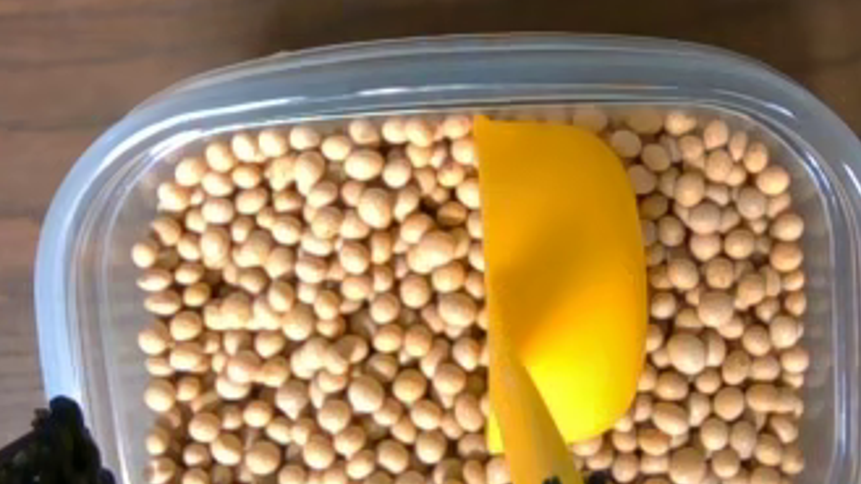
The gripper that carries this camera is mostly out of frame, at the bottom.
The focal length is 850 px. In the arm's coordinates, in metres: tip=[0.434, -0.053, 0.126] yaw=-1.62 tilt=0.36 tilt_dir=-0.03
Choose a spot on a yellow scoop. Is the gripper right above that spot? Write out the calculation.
Yellow scoop: at (558, 207)
Spot straight below the gripper: (505, 349)
Gap right in the picture ≈ 0.009 m
Gap up in the picture ≈ 0.022 m
Picture right, in the arm's axes = (cos(yaw), sin(yaw)) = (cos(-1.62), sin(-1.62)) = (-0.049, -0.999)
Picture up, in the arm's axes = (-sin(yaw), cos(yaw)) = (0.999, -0.049)
Move = gap right * picture right + gap up * picture up = 0.009 * (-0.049, -0.999) + 0.022 * (0.999, -0.049) = (0.022, -0.010) m
Target = tip + move = (0.434, -0.053) + (0.022, -0.010) = (0.456, -0.063) m
Length of the move = sqrt(0.022^2 + (-0.010)^2) = 0.024 m
Lined up (within 0.02 m)? 0.024 >= 0.02, so no
